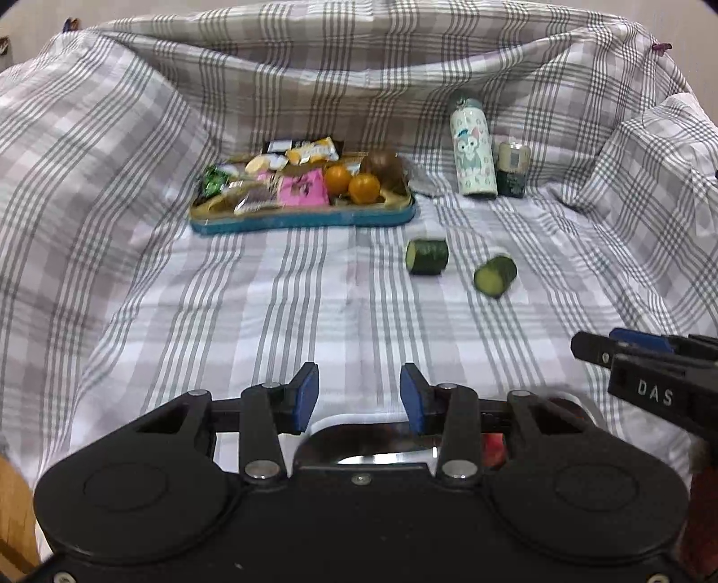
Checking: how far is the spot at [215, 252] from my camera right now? 0.366 m
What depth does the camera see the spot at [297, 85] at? 0.431 m
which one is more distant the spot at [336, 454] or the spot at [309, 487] the spot at [336, 454]
